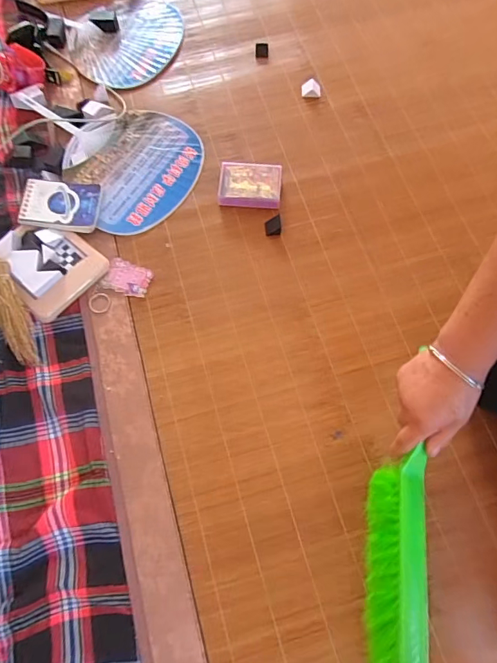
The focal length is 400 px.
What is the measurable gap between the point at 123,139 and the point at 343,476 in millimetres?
610

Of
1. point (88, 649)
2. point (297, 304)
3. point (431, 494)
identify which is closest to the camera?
point (88, 649)

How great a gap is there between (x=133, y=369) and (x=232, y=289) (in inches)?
7.06

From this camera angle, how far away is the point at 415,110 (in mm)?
693

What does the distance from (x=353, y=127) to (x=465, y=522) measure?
61.6 cm

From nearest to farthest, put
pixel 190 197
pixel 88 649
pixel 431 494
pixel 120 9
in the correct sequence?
pixel 88 649
pixel 431 494
pixel 190 197
pixel 120 9

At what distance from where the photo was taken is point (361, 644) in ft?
1.442

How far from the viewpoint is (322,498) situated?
0.492 metres

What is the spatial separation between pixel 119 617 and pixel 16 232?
1.695 ft

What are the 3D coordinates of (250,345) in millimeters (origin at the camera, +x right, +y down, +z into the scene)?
(3, 20, 560)

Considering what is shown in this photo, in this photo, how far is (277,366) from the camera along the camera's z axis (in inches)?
21.57

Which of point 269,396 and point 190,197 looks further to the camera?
point 190,197

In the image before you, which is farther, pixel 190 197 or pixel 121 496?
pixel 190 197

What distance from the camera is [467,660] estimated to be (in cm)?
43.8

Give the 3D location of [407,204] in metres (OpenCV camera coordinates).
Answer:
(0.247, -0.198, 0.626)

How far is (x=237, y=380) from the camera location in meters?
0.539

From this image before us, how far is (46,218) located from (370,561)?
24.48 inches

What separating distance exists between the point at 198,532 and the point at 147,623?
104 millimetres

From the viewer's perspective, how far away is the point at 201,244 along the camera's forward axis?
616mm

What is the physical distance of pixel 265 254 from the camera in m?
0.606

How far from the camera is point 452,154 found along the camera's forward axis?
2.162 feet

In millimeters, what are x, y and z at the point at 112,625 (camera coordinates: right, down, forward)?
(-148, 319, 437)

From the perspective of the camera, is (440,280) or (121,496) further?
(440,280)
